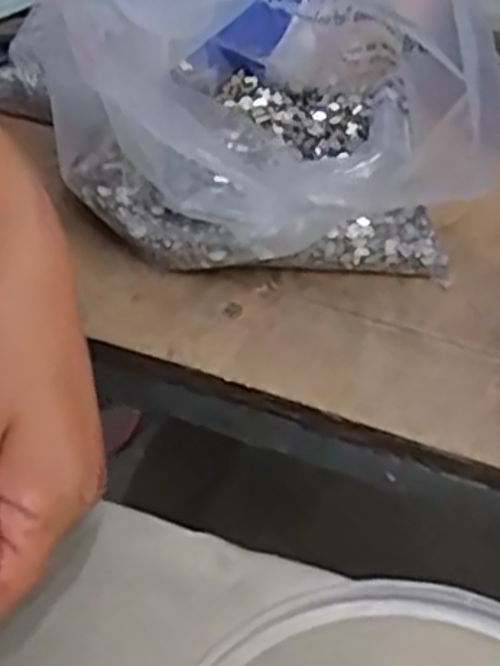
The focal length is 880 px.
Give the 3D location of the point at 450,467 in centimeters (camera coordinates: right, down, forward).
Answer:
(7.2, 4.8, 33.3)

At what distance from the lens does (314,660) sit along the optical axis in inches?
11.20

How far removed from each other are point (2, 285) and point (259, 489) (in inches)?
9.08

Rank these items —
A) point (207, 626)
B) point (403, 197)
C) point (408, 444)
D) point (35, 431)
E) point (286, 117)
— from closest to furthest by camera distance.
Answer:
point (35, 431) → point (207, 626) → point (408, 444) → point (403, 197) → point (286, 117)

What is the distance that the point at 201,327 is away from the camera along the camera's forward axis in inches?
13.78

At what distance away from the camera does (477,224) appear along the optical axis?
417 millimetres

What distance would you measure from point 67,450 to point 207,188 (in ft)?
0.48

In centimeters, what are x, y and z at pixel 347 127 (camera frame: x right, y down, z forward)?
(4.5, -9.5, 40.1)

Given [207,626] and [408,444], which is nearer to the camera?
[207,626]

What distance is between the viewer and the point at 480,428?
1.100ft

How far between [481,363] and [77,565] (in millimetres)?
170

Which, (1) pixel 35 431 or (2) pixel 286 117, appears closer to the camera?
(1) pixel 35 431

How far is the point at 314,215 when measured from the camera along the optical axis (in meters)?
0.37

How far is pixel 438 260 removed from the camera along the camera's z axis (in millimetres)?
382

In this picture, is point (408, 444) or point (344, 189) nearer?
point (408, 444)

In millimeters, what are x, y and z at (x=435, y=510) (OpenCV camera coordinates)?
(80, 76, 401)

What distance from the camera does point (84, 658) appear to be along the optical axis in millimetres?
290

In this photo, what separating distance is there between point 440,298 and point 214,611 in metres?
0.16

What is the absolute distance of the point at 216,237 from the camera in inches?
14.13

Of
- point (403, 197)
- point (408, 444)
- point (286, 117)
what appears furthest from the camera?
point (286, 117)

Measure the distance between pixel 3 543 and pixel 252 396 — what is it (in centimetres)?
11.6

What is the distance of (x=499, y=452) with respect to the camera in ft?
1.08

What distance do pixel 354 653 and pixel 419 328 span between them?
13.2 centimetres
